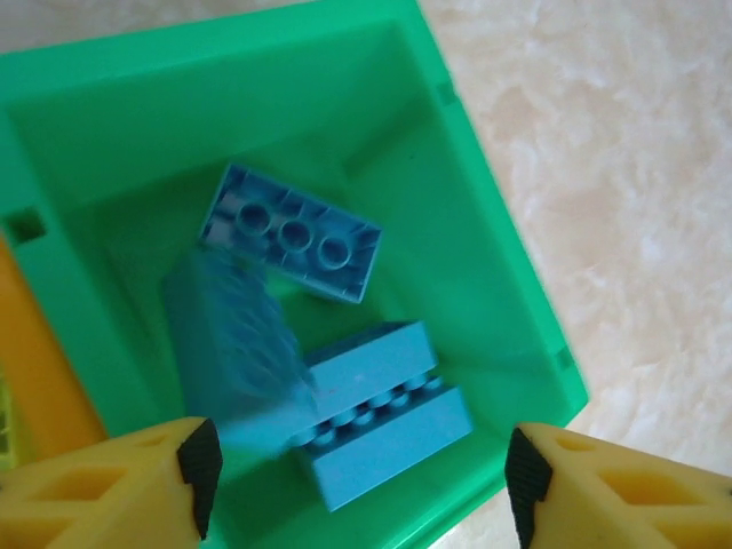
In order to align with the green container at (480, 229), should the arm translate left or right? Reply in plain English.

Compared with the jaws, the green container at (480, 229) is off to the right.

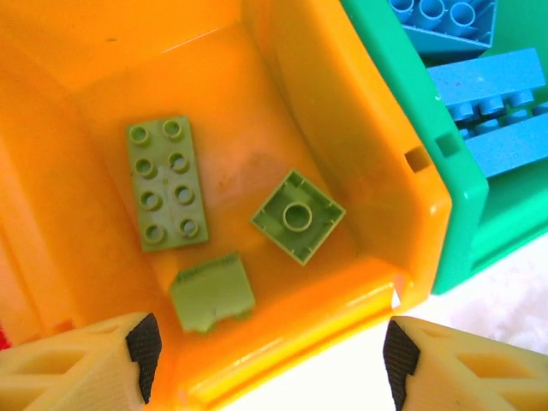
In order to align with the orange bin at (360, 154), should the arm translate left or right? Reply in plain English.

Compared with the jaws, the orange bin at (360, 154) is off to the right.

